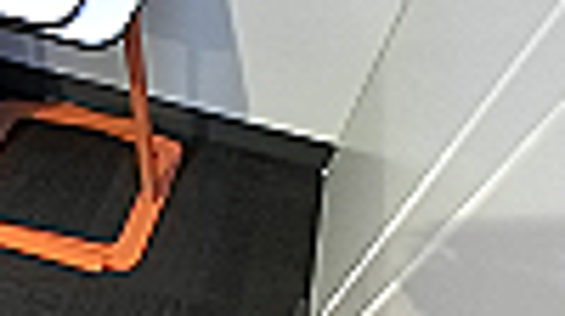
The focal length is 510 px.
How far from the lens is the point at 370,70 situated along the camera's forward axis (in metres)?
1.26

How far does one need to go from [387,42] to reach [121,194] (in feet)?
2.37

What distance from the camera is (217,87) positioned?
4.365ft

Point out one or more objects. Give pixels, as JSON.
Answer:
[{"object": "white door", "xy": [528, 222]}]

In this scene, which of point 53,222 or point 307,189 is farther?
point 307,189

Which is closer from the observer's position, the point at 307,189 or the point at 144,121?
the point at 144,121

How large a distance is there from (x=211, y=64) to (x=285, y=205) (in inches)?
16.09

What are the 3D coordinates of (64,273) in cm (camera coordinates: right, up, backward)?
(-48.1, -25.4, -106.1)

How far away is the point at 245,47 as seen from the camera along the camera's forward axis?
124.2 cm

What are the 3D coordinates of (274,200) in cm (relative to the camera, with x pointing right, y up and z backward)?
(-2.4, -11.5, -135.2)

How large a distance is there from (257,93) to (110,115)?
418 millimetres

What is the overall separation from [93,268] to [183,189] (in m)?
0.32

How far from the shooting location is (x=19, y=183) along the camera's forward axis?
117.0cm

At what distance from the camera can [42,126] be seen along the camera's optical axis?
1305 mm

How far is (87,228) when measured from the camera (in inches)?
44.75

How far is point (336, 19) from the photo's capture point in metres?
1.17

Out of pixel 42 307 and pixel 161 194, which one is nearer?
pixel 42 307

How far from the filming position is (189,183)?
1319 mm
